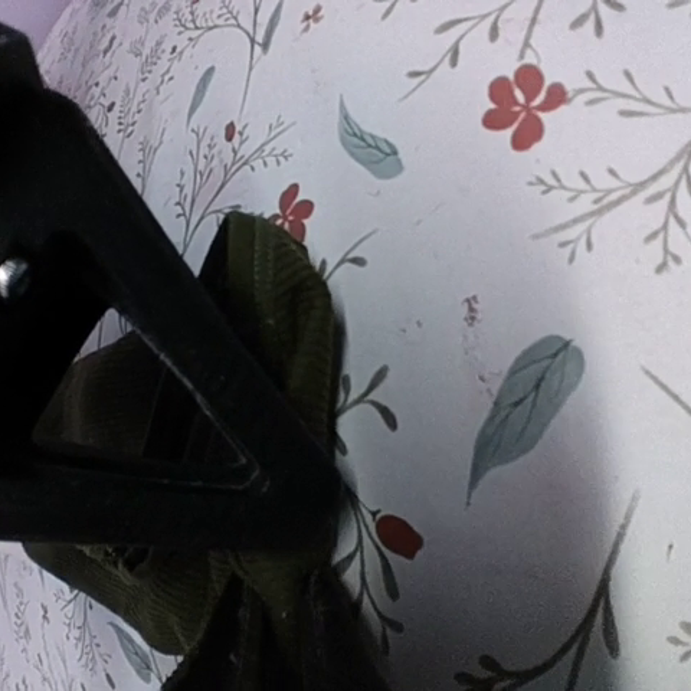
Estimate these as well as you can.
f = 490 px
Query: From the jaws, how far left or right is the ribbed olive cloth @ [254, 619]?
Result: 0.005 m to the left
Query: Depth reading at the ribbed olive cloth?
Result: 0.077 m
